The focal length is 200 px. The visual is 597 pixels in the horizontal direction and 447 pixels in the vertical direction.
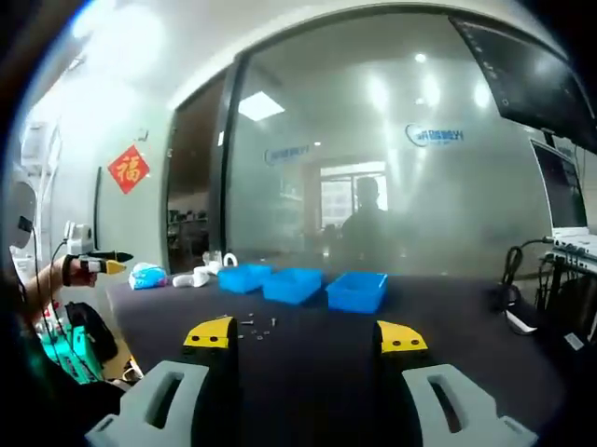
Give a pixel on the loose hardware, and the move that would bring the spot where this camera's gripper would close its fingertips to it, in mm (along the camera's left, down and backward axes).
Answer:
[254,331], offset (113, 130, -192)

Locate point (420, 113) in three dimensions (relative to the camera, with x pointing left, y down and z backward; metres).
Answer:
(-0.431, -0.457, -0.584)

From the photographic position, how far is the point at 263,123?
911mm

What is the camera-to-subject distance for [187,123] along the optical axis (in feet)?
4.437

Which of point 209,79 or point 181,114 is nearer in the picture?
point 209,79

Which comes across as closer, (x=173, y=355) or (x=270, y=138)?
(x=173, y=355)

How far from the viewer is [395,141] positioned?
642 mm

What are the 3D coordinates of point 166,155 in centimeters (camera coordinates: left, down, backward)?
(137.9, -72.5, -143.7)

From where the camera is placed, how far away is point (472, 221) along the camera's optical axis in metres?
0.531

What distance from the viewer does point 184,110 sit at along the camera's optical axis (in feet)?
4.540

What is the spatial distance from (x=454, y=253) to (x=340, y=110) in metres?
0.728

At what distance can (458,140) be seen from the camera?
1.733 ft

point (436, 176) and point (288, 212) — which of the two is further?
point (288, 212)

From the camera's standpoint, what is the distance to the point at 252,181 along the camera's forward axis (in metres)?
0.948

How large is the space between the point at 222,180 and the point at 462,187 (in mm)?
1139

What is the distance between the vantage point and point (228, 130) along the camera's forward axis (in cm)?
100.5

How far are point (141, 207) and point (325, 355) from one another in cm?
186.4

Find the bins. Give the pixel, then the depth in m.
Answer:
[292,284], 0.462 m

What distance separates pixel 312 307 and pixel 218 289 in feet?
1.036
